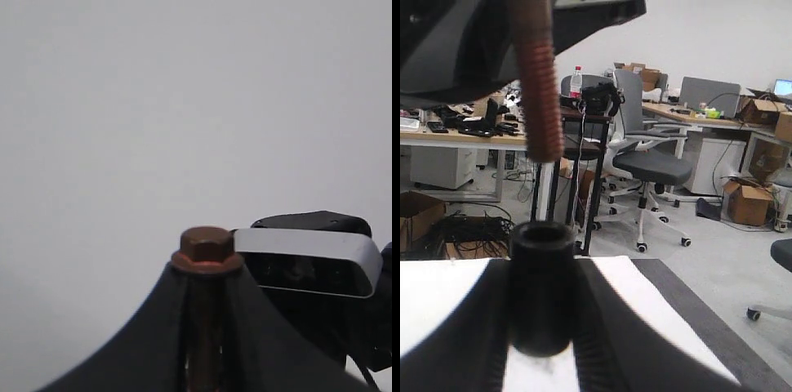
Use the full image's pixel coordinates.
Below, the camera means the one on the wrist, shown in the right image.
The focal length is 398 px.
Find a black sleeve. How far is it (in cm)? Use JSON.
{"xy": [540, 286], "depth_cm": 10.3}
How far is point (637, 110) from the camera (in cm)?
256.7
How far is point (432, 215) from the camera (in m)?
2.176
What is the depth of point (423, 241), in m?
2.090
